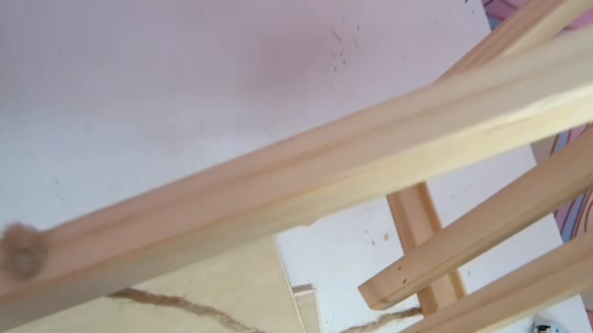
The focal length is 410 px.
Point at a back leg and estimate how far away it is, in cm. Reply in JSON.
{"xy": [319, 159], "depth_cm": 7.7}
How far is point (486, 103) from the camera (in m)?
0.076
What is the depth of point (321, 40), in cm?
46.9
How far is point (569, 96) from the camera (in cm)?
7.5
